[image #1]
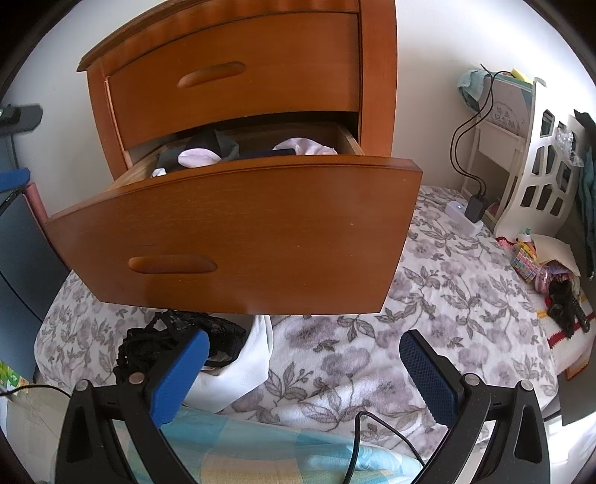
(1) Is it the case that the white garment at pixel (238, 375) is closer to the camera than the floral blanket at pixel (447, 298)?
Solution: yes
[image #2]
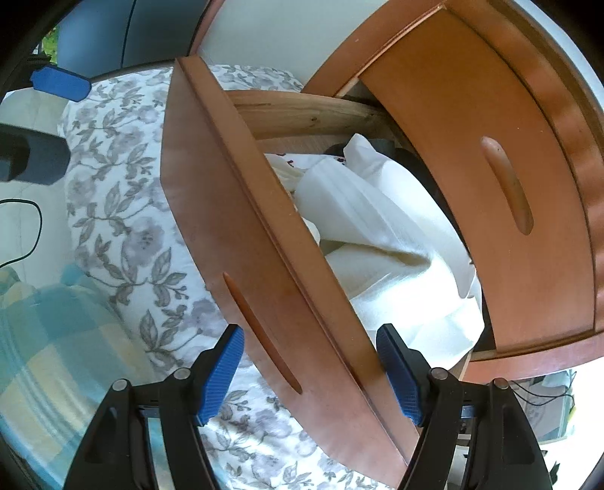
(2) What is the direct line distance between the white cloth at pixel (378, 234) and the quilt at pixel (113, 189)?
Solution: 39.7 cm
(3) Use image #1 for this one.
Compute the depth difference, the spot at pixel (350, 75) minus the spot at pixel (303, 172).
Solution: 9.2 cm
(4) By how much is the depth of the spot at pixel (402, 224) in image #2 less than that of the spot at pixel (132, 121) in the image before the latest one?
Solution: 12.7 cm
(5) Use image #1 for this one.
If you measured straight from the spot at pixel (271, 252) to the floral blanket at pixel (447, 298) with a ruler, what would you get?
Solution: 35.7 cm
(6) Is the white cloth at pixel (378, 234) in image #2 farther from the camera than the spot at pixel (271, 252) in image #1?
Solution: no
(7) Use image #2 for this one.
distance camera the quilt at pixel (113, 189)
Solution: 26.6 cm
